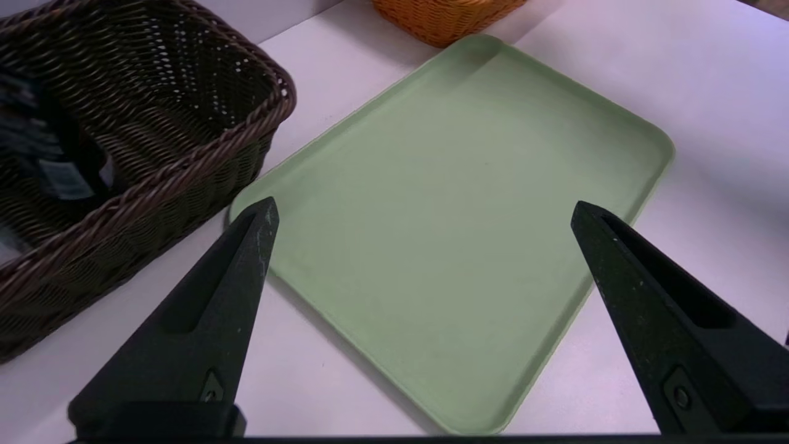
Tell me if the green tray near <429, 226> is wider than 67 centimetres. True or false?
false
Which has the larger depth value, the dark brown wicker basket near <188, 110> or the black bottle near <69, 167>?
the dark brown wicker basket
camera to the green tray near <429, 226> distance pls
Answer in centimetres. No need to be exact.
35 centimetres
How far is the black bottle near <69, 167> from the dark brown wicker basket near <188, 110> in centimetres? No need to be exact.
14 centimetres
